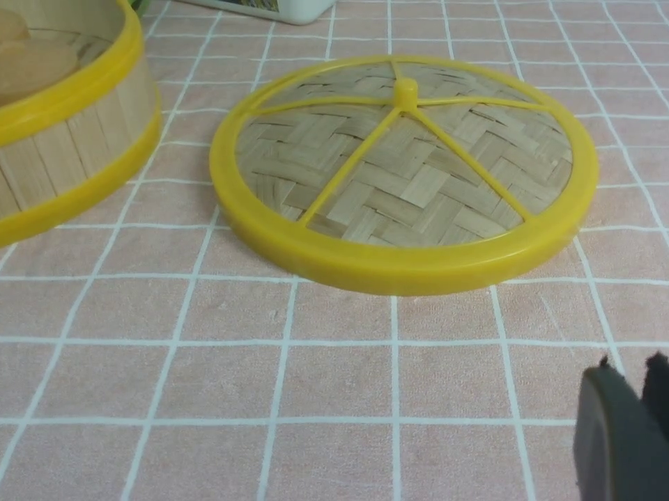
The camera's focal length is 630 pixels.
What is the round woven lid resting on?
a tiled surface
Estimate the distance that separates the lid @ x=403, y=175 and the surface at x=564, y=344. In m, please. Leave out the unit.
0.117
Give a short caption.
Yellow-rimmed bamboo steamer and lid on pink tiles
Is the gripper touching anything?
No, the gripper does not appear to be touching any object.
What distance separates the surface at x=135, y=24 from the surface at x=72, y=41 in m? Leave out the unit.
0.096
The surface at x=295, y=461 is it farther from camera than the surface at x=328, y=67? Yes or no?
No
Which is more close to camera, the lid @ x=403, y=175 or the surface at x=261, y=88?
lid @ x=403, y=175
